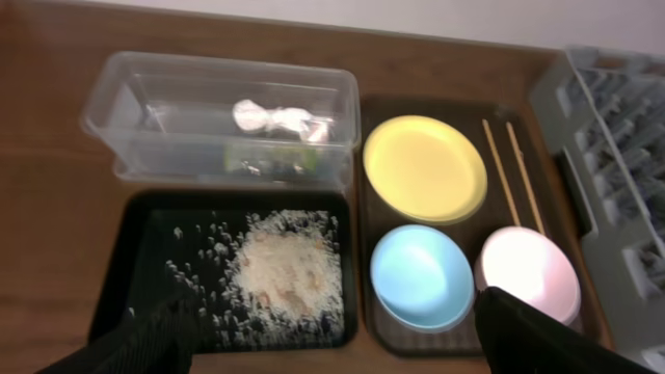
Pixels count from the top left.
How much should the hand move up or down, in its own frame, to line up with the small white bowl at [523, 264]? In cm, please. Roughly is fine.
down: 21 centimeters
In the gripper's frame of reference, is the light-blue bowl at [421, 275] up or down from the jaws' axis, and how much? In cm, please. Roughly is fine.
down: 21 centimeters
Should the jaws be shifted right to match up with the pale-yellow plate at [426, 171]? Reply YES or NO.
YES
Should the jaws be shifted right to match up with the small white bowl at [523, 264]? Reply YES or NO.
YES
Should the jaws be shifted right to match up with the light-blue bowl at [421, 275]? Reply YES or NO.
YES
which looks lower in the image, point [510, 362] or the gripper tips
point [510, 362]
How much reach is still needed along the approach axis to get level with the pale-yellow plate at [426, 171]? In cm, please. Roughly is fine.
40 centimeters
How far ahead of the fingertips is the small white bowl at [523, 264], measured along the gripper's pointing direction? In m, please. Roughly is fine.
0.28 meters
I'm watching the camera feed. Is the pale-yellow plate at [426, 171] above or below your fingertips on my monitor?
above
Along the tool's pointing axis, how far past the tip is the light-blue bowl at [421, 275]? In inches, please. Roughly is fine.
10 inches
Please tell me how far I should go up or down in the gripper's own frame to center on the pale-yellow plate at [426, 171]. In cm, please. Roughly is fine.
down: 13 centimeters
